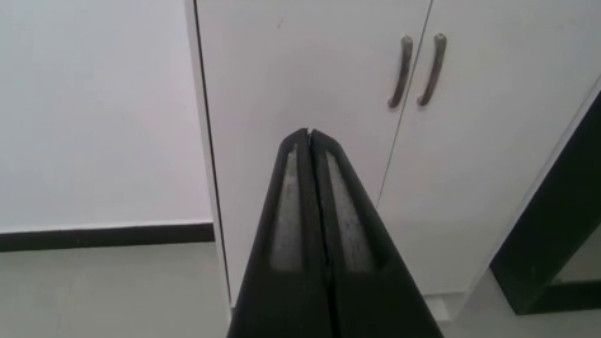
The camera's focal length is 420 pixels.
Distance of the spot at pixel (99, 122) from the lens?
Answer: Around 0.908 meters.
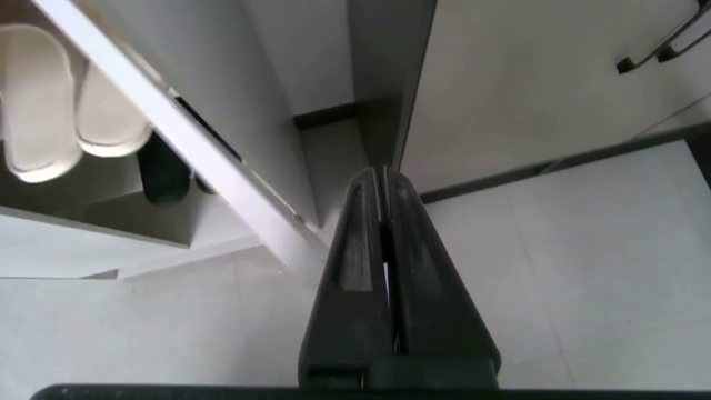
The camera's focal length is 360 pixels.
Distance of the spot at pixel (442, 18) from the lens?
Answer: Around 0.300 meters.
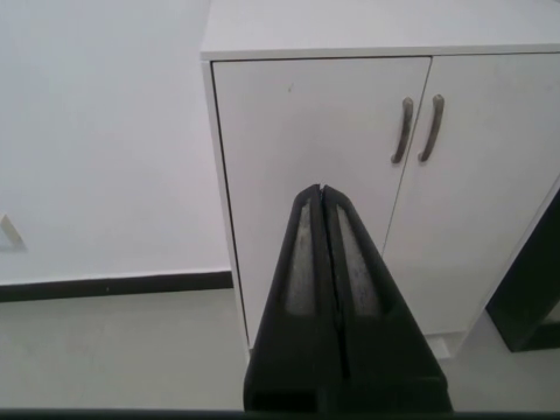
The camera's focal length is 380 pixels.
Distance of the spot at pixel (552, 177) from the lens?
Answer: Around 0.636 meters.
